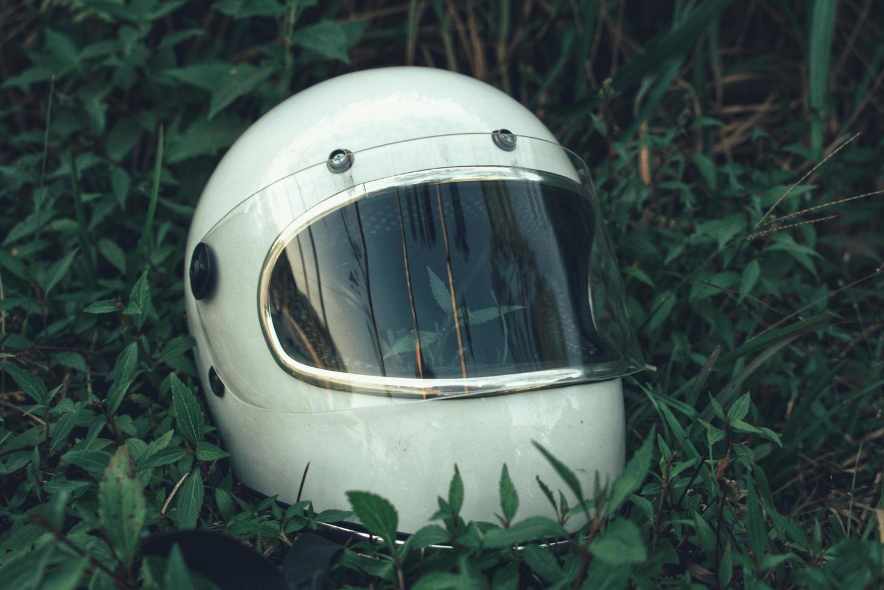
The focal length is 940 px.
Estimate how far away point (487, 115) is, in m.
0.62
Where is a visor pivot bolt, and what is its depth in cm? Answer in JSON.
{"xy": [202, 271], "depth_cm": 60.1}
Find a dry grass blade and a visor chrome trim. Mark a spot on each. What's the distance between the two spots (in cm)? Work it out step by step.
Dry grass blade: at (802, 179), depth ≈ 71.1 cm
Visor chrome trim: at (417, 383), depth ≈ 53.1 cm
Difference across the image ≈ 31.9 cm
Depth difference = 71.1 - 53.1 = 18.0 cm
Straight-line distance = √(difference across the image² + depth difference²) = √(31.9² + 18.0²) = 36.6 cm
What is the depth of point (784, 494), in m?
0.67
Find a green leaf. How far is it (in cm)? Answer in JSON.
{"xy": [121, 505], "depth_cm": 45.6}
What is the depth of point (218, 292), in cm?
60.2
